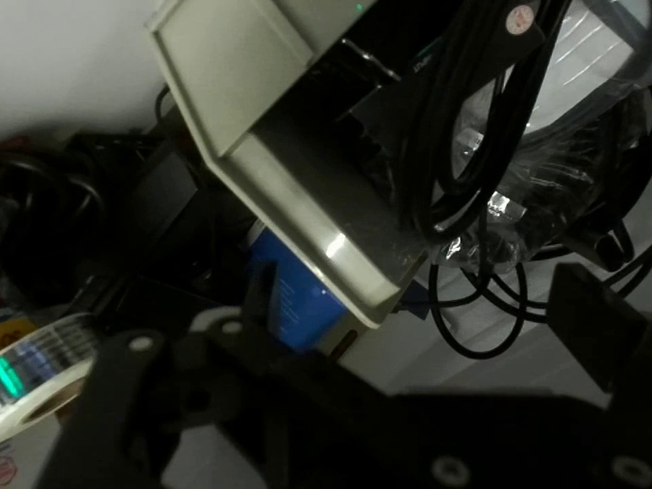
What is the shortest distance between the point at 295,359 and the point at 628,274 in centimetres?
33.8

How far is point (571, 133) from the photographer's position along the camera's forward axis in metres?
0.318

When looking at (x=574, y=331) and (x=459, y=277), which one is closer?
(x=574, y=331)

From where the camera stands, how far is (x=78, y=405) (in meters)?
0.086

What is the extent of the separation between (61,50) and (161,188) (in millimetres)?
88

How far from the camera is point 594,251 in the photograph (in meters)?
0.321

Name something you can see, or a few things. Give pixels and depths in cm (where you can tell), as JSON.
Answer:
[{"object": "coiled black cable", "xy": [483, 157]}, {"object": "grey-beige open bin", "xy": [328, 244], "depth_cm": 19.7}]

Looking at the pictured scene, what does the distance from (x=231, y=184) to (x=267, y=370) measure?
0.338 ft

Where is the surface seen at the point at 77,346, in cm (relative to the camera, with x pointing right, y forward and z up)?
(-10.4, 20.8, -4.3)

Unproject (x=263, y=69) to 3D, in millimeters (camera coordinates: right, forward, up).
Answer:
(-21, 171, 60)

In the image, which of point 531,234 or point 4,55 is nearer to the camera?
point 4,55

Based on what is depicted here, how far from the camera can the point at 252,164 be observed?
0.610 ft

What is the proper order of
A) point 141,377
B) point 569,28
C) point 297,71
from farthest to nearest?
point 569,28 > point 297,71 > point 141,377

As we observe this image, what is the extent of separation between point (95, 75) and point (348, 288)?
16.6cm

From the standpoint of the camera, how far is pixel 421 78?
0.193 m

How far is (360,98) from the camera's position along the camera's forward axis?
201 millimetres

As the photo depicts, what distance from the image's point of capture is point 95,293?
11.65 inches

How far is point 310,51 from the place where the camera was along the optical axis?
162 mm
